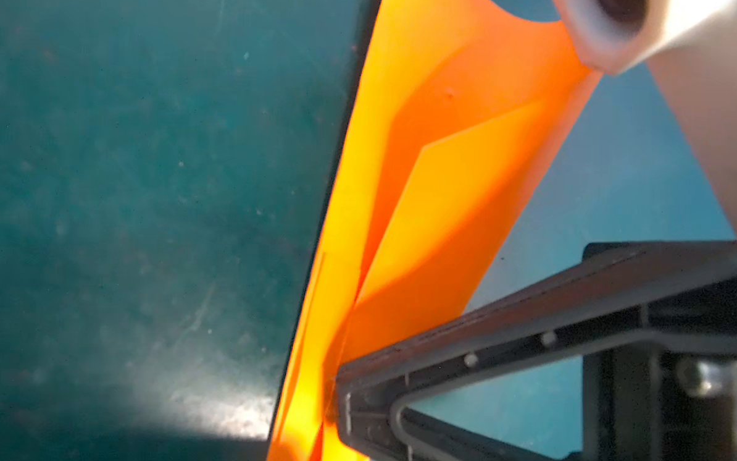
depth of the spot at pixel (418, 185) 0.125 m
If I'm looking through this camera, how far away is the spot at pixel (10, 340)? 0.057 m
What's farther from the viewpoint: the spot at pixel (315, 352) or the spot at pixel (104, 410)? The spot at pixel (315, 352)
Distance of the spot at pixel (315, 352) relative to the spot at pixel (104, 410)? 0.047 m
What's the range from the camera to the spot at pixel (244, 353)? 0.086 m
